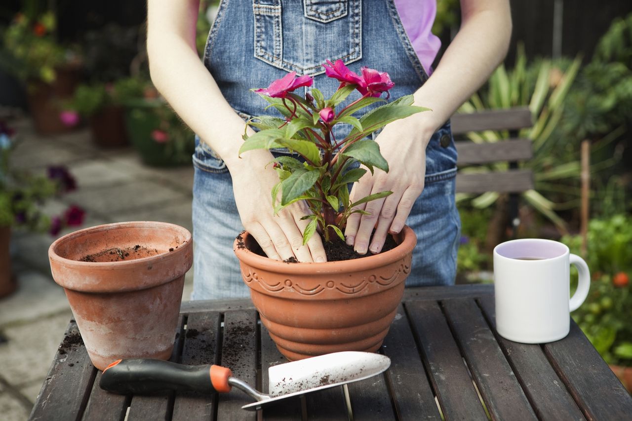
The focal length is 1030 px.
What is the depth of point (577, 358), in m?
1.055
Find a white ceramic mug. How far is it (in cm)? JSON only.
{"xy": [536, 288], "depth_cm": 107.4}
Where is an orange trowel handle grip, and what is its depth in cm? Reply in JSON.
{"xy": [162, 377], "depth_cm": 99.6}
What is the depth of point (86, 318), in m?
1.033
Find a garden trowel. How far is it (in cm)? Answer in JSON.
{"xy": [223, 376], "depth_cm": 98.7}
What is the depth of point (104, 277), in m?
0.998
